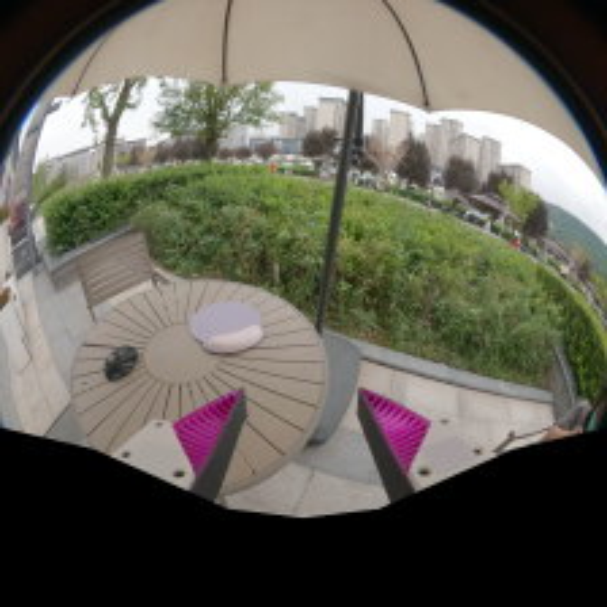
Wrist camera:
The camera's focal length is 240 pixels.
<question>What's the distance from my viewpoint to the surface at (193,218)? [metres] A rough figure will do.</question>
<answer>Close to 2.48 metres.</answer>
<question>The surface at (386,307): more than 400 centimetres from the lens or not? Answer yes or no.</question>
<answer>no</answer>
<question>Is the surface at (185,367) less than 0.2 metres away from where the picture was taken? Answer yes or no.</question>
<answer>no</answer>
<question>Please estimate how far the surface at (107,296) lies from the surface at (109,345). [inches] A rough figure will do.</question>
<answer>It's about 26 inches.</answer>
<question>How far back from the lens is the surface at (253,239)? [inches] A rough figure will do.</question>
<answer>It's about 85 inches away.</answer>
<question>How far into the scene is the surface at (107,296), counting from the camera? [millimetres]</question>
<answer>Approximately 961 millimetres.</answer>
